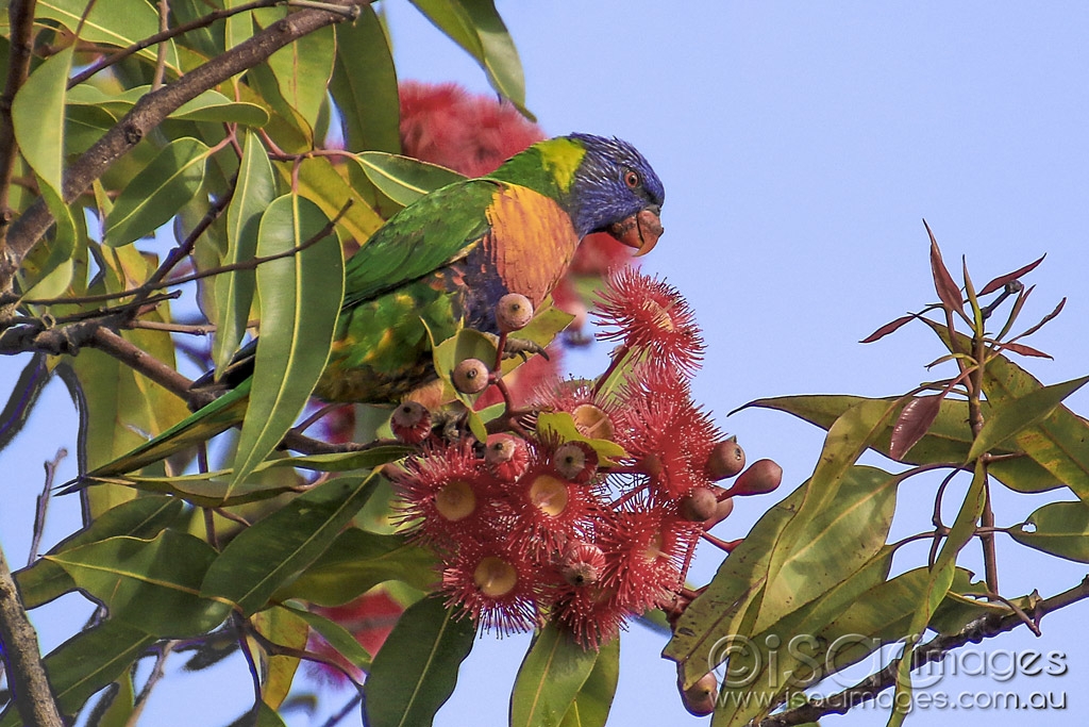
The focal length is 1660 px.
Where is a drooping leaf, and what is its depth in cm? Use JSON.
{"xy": [932, 443], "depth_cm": 61.0}
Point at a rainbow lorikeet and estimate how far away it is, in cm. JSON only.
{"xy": [455, 274], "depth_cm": 71.5}
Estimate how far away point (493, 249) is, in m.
0.725
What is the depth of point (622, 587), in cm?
56.6
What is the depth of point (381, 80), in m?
0.743
